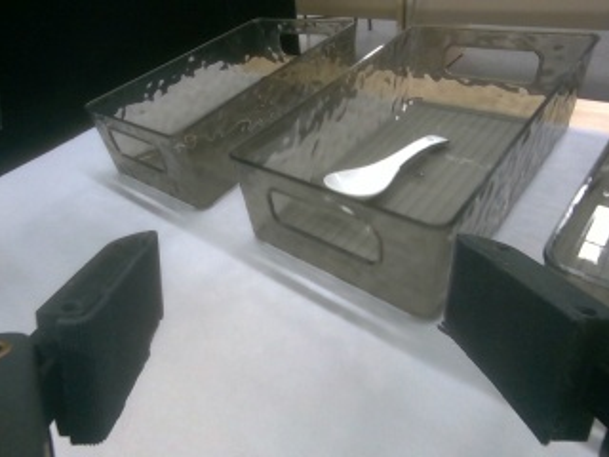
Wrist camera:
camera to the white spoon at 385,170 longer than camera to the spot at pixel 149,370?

yes

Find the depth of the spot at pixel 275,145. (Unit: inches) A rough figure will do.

12 in

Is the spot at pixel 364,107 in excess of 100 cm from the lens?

no

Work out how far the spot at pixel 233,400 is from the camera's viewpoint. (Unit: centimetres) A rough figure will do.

23 cm

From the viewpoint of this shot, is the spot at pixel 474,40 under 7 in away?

no

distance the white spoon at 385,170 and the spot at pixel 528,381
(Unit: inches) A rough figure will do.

11 in

